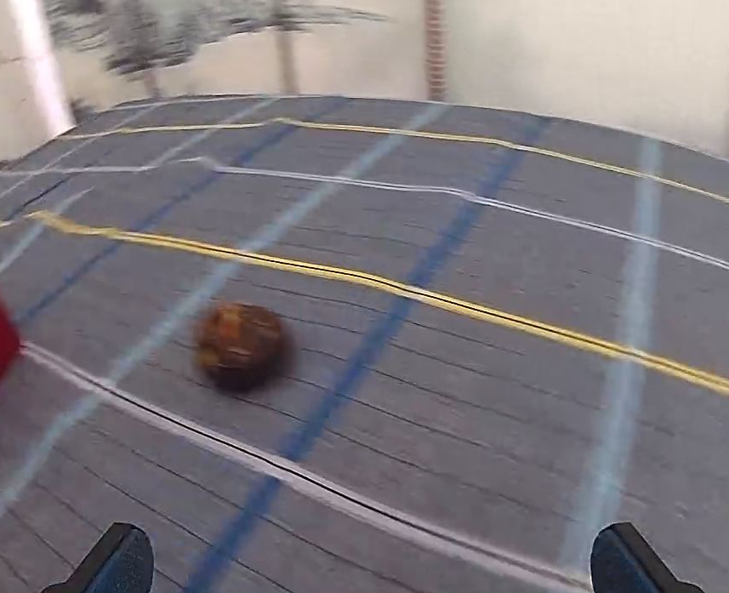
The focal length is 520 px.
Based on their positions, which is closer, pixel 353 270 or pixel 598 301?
pixel 598 301

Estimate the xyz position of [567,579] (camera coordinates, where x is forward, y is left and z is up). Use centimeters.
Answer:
(12.9, -6.0, -8.1)

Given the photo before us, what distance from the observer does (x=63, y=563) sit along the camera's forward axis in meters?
0.142

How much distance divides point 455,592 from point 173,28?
144.6 centimetres

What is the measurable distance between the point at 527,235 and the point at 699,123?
0.579 meters

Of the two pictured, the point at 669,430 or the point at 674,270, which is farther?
the point at 674,270

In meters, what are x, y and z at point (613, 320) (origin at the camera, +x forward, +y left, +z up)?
(0.221, -0.114, -0.008)

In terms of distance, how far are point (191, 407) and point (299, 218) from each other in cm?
15.4

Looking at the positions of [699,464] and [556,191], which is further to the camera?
[556,191]

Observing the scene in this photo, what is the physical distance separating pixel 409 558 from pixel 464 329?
108 millimetres

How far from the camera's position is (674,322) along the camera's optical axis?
0.711 feet

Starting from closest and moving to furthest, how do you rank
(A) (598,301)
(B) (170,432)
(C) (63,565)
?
(C) (63,565) → (B) (170,432) → (A) (598,301)

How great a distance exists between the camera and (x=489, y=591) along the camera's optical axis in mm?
130

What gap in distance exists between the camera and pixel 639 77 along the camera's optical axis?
0.648m

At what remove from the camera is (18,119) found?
4.890 feet

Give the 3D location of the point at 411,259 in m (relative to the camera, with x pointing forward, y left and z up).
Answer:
(0.271, -0.024, 0.020)

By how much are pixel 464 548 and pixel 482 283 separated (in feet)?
0.449

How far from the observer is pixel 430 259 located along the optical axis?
26.9 centimetres

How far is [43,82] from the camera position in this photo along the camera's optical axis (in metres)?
1.512

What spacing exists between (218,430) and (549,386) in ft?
0.421

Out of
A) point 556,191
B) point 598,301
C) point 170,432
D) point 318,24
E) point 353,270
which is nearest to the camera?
point 170,432

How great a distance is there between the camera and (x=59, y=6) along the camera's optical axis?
4.239ft

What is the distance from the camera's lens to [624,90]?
0.670 metres
